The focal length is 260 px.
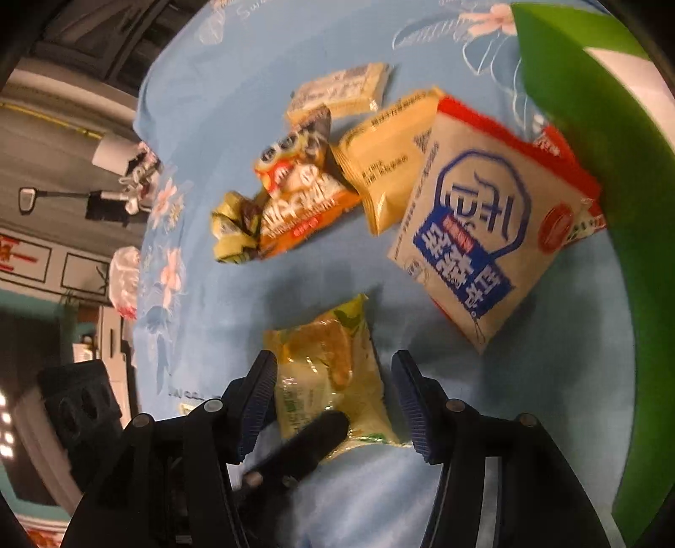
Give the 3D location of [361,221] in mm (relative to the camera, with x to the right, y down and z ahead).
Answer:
(16, -42, 159)

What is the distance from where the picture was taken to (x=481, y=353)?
106 millimetres

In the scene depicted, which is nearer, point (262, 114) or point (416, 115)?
point (416, 115)

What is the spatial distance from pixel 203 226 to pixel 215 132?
195 millimetres

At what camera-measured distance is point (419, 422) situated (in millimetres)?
76

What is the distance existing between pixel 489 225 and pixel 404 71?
18.4 cm

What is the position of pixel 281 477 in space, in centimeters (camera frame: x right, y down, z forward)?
(-2.1, 7.2, 7.9)

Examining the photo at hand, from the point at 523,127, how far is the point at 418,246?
109 mm

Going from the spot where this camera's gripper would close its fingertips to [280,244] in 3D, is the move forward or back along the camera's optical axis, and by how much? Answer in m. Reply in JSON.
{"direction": "forward", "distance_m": 0.037}

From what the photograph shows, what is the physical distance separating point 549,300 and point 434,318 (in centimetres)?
6.0

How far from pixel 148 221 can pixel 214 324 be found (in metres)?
0.42

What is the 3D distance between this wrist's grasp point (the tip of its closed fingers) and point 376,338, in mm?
25

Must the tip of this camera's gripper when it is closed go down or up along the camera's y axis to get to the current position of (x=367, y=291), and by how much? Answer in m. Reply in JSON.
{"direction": "up", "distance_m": 0.035}

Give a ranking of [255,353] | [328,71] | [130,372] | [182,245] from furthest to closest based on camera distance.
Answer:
[130,372] > [182,245] > [328,71] > [255,353]

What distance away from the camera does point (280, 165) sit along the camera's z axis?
143mm

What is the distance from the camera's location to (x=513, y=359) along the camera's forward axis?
0.317 feet

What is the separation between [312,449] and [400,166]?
137mm

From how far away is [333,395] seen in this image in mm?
119

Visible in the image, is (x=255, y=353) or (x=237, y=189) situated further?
(x=237, y=189)

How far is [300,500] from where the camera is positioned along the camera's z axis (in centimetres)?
14.2

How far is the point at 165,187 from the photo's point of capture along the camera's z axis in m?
0.42

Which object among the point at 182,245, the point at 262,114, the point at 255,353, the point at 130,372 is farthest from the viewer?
the point at 130,372

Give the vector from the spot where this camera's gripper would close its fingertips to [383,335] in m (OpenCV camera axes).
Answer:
(0.025, -0.011, 0.008)

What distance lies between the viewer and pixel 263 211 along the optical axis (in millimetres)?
162

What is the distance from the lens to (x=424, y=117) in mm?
114

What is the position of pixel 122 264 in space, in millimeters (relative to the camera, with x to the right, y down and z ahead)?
(-691, -79, 638)

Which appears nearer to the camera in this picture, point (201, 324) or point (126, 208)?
point (201, 324)
